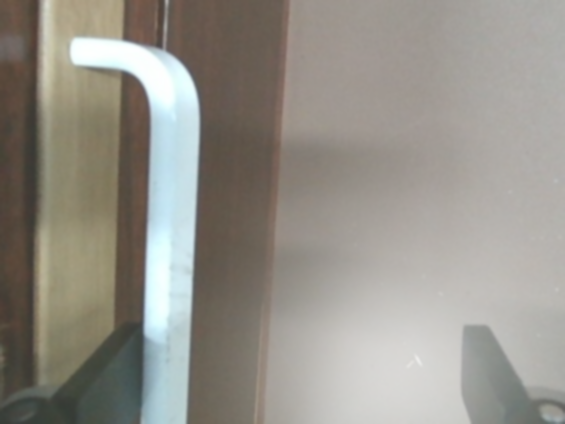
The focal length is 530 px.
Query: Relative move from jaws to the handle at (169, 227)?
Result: 3.2cm left, 4.6cm up, 2.8cm back.
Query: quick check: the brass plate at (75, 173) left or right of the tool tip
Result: Left.
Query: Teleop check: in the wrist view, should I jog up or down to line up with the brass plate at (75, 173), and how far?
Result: 5.8cm up.
